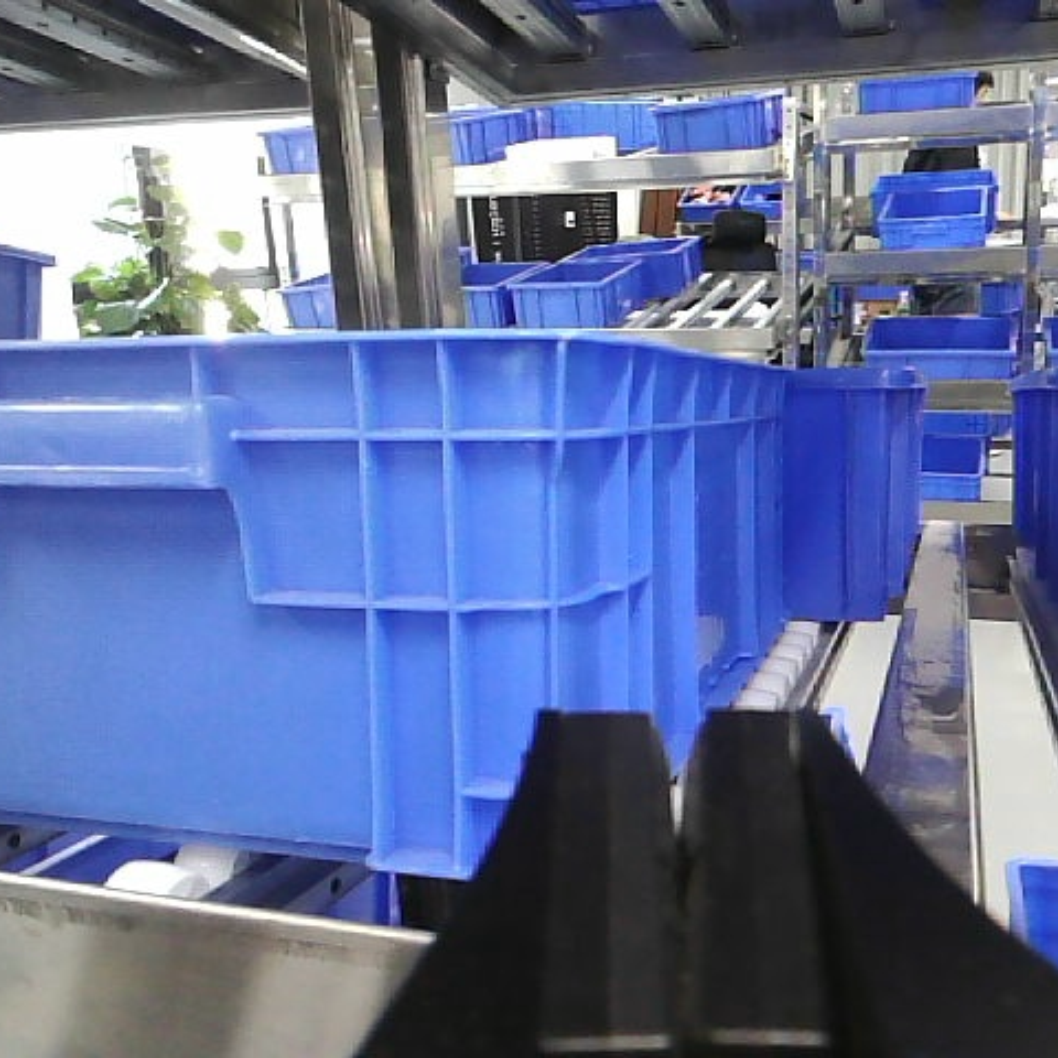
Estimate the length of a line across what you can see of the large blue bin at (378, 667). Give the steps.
True span ≈ 16.5 cm
Edge pixels: (378, 336), (378, 865)
Apparent span = 865 − 336 = 529 px
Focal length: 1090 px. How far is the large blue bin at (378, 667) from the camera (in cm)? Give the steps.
Distance from the camera = focal length × true span / apparent span = 1090 × 16.5 / 529 = 34.0 cm
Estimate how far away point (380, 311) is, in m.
1.00
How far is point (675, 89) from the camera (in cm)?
103.8
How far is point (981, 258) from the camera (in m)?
2.67
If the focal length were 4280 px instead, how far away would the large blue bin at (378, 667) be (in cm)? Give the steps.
Distance from the camera = focal length × true span / apparent span = 4280 × 16.5 / 529 = 133.5 cm
